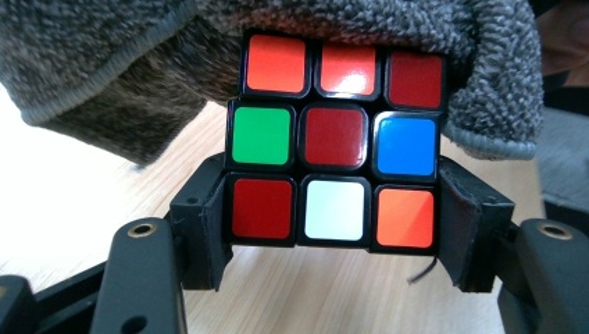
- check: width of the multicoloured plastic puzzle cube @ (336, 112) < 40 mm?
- no
